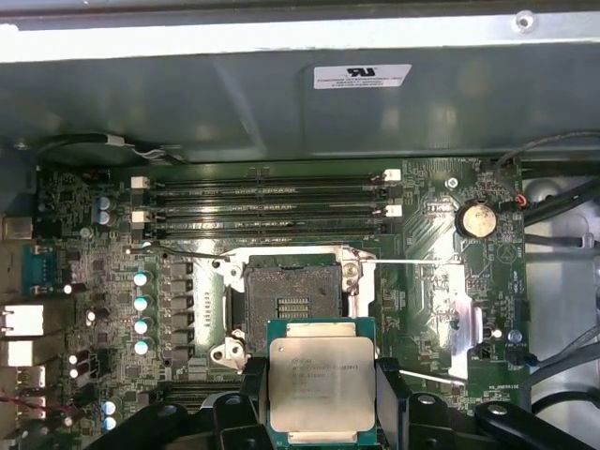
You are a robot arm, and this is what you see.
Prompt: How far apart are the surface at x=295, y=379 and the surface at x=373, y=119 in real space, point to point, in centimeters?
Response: About 11.6 centimeters apart.

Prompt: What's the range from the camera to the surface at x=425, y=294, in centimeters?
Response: 22.7 centimeters from the camera.

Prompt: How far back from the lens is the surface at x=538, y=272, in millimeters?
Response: 240 millimeters from the camera.

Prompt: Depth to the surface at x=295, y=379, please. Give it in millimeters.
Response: It's 152 millimeters away.

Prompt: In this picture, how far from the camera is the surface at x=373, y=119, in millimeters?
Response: Estimated at 165 millimeters.

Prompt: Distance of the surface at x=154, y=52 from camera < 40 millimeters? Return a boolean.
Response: False

